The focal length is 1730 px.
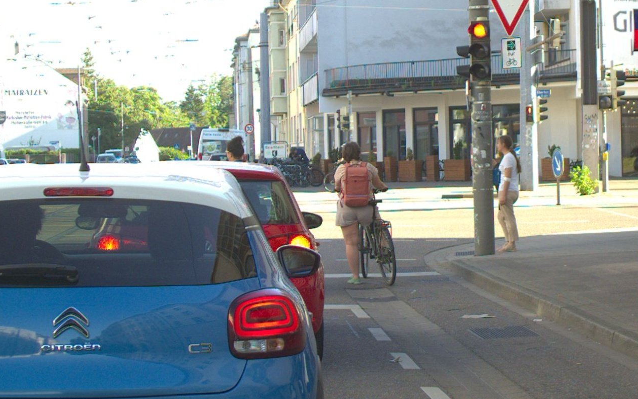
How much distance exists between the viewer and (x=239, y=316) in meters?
5.78

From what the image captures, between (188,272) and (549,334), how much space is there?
9033mm

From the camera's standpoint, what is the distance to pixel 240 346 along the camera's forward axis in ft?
18.8

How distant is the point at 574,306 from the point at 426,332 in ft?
4.51

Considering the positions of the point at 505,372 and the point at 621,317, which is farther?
the point at 621,317

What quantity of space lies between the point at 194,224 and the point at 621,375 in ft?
21.0

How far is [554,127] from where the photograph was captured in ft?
222

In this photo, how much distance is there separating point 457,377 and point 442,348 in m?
1.87

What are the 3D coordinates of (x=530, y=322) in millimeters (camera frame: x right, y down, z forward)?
(1896, 1090, 15438)

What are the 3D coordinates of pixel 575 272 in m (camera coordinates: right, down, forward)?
(2.82, 0.80, 18.98)

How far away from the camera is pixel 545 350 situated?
13.4 metres

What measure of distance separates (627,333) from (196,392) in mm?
7991

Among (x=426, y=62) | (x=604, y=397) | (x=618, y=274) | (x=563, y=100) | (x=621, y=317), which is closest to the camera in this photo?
(x=604, y=397)

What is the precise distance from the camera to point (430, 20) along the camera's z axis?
74.0m

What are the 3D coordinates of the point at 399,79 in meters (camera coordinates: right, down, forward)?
(3.46, -5.08, 73.73)

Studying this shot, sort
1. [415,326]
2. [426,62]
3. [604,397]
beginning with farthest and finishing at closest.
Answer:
[426,62] → [415,326] → [604,397]

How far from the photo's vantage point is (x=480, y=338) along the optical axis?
47.4 feet

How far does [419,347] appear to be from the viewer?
14.0m

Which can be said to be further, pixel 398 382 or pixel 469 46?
pixel 469 46

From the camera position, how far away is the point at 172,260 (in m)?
5.65

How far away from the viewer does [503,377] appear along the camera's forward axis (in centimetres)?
1198

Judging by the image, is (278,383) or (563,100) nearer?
(278,383)

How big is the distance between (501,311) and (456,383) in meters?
4.89
